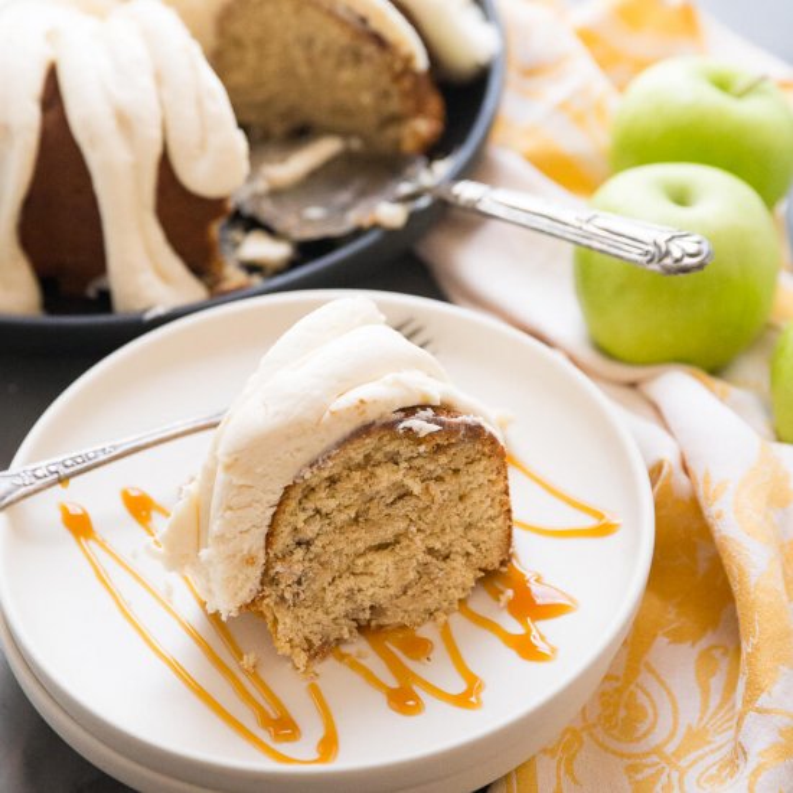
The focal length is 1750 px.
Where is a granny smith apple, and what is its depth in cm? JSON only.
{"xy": [689, 297], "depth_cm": 66.4}
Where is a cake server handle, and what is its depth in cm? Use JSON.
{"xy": [584, 228], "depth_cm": 66.4}
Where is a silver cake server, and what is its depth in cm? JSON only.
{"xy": [423, 180], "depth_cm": 74.8}
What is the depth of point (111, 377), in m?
0.632
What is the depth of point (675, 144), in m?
0.734
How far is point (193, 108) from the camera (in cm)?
68.1
